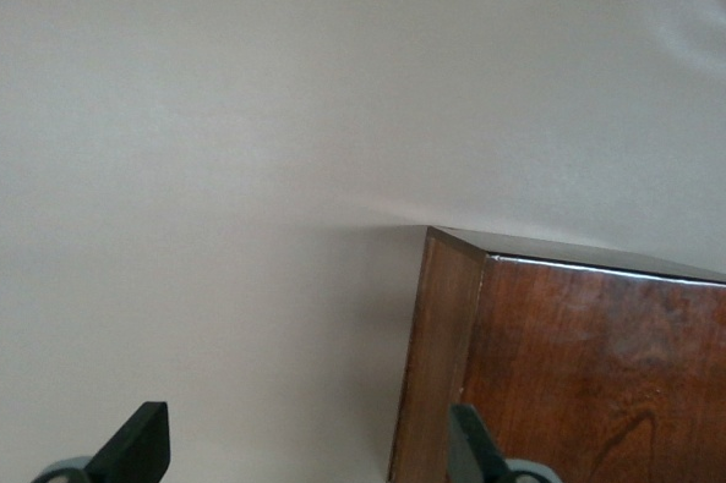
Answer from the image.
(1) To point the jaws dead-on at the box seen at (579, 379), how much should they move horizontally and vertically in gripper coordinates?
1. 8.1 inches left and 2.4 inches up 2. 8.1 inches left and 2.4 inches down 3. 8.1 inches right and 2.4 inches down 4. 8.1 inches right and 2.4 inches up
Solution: 3
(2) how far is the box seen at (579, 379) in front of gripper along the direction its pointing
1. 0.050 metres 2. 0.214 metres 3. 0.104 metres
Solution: 2
